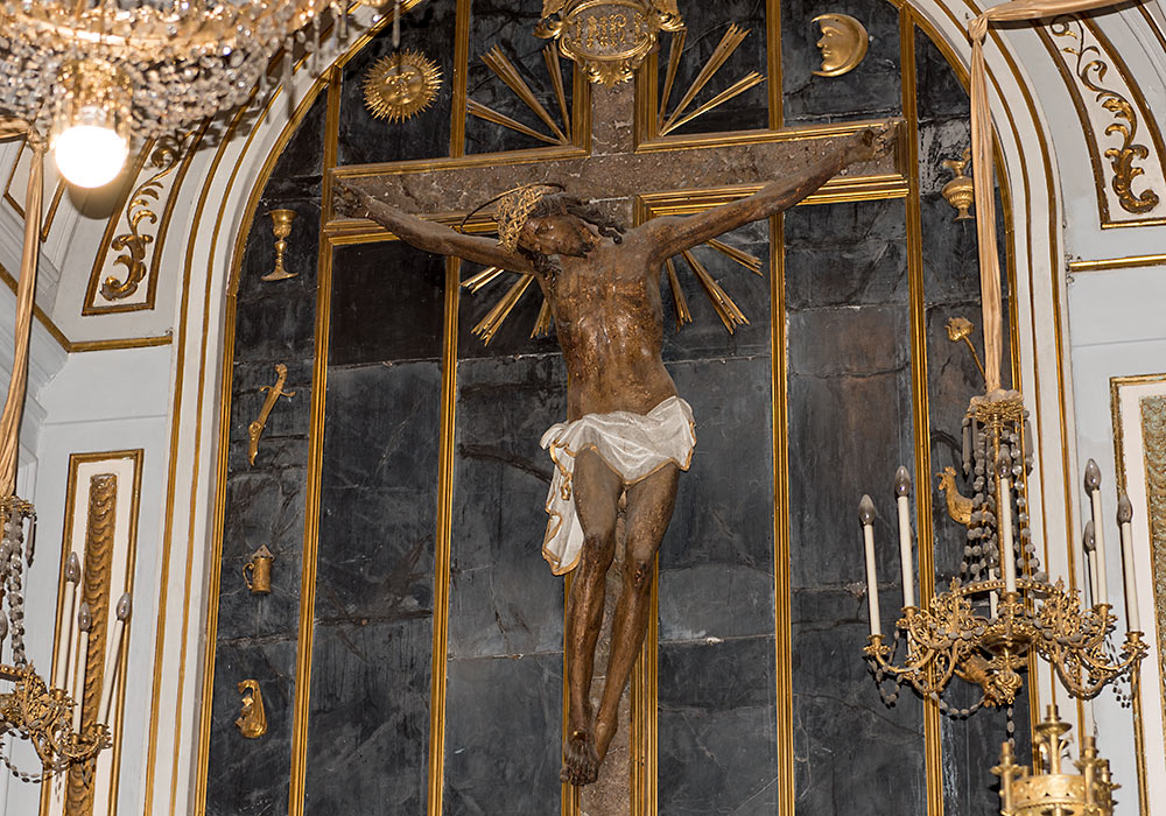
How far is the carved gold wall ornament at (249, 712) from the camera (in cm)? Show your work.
Edges: (251, 678), (251, 738)
Physical size ≈ 25.8 cm
Apparent size = 738 - 678 = 60 px
Focal length ≈ 2230 px
Distance from the camera = focal length × physical size / apparent size = 2230 × 25.8 / 60 = 958.9 cm
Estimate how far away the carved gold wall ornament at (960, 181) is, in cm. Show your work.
Edges: (965, 150), (970, 219)
Physical size ≈ 30.1 cm
Apparent size = √((970 - 965)² + (219 - 150)²) = 69 px
Distance from the camera = focal length × physical size / apparent size = 2230 × 30.1 / 69 = 972.8 cm
